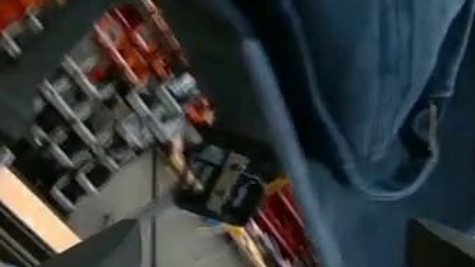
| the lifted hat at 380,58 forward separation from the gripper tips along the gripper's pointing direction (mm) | 68 |
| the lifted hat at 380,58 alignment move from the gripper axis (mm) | right by 44, up by 32 |
